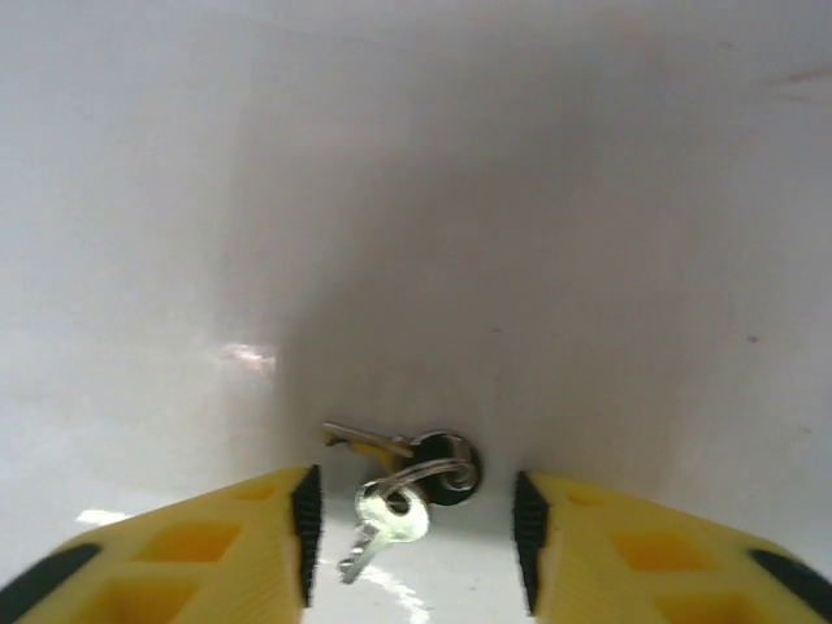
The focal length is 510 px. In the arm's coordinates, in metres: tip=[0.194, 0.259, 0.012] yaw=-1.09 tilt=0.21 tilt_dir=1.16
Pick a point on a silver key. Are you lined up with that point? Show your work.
Silver key: pixel (382, 527)
Where the gripper would land: (420, 494)
Gap right in the picture ≈ -0.008 m
Gap up in the picture ≈ -0.008 m
Picture right, in the arm's axes = (cos(yaw), sin(yaw)) = (cos(-1.09), sin(-1.09)) = (0.462, -0.887)
Picture up, in the arm's axes = (-sin(yaw), cos(yaw)) = (0.887, 0.462)
Move = gap right · picture right + gap up · picture up = -0.008 · (0.462, -0.887) + (-0.008) · (0.887, 0.462) = (-0.011, 0.003) m
Goal = tip + move = (0.194, 0.259) + (-0.011, 0.003) = (0.183, 0.262) m
Distance to move = √((-0.011)² + 0.003²) = 0.011 m
Lined up (within 0.02 m)? 0.011 < 0.02, so yes
